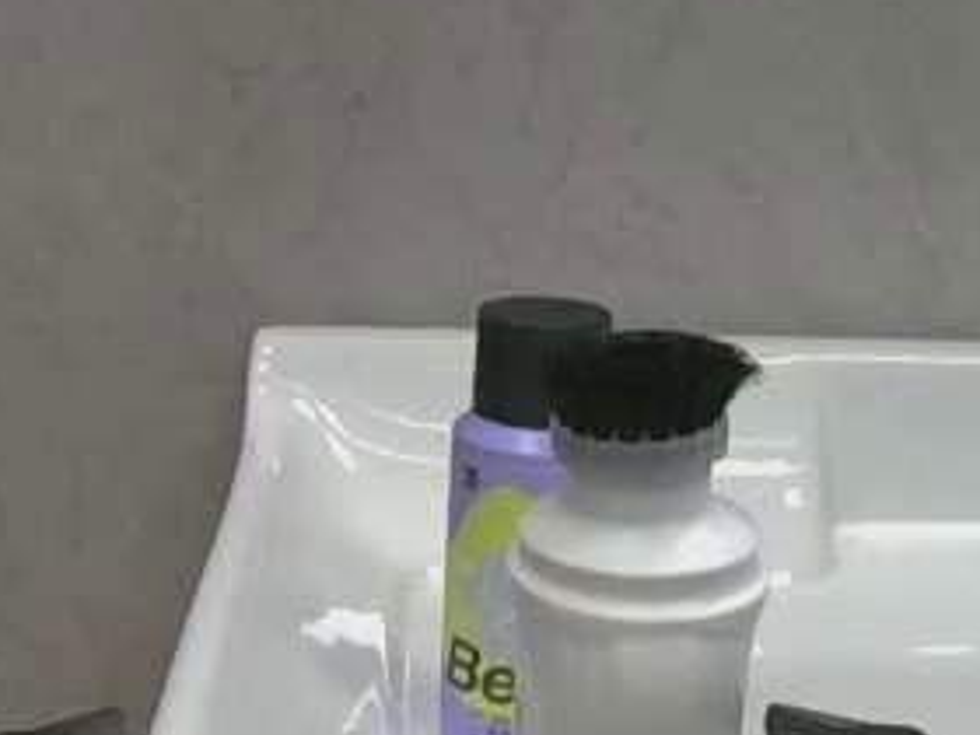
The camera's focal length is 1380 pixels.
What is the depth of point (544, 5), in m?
0.505
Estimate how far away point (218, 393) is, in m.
0.550
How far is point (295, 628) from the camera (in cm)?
37.8
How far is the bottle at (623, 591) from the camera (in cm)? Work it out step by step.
Physical span ≈ 3.8 cm
Opposite edges: (516, 591), (764, 591)
Apparent span = 764 − 516 = 248 px
Distance from the camera = focal length × physical span ÷ apparent span = 1380 × 3.8 ÷ 248 = 21.1 cm
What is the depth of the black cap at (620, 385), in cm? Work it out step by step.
Physical span ≈ 2.8 cm
Opposite edges: (551, 385), (740, 385)
Apparent span = 740 − 551 = 189 px
Distance from the camera = focal length × physical span ÷ apparent span = 1380 × 2.8 ÷ 189 = 20.4 cm
